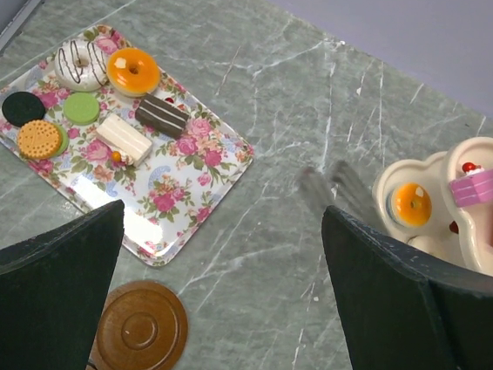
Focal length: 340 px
<question>Does the floral tray at 170,195 appear somewhere other than left of the photo's centre?</question>
<answer>No.</answer>
<question>If you had to point to where the floral tray at 170,195 isn't, would you point right or left of centre?</question>
<answer>Right.</answer>
